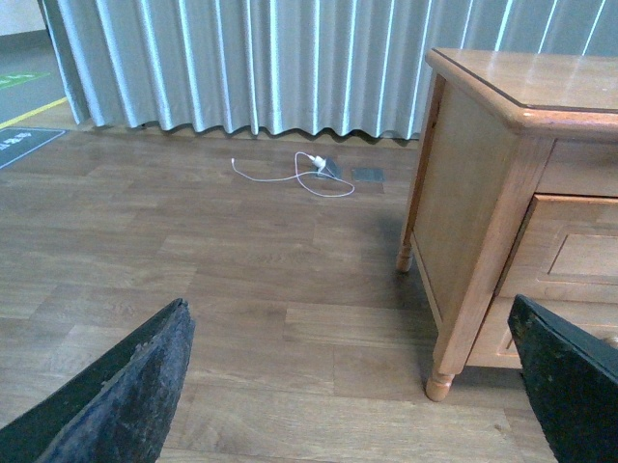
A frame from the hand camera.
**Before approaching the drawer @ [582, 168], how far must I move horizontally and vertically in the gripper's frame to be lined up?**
Right 283mm; down 73mm.

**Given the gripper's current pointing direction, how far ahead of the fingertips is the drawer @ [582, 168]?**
311mm.

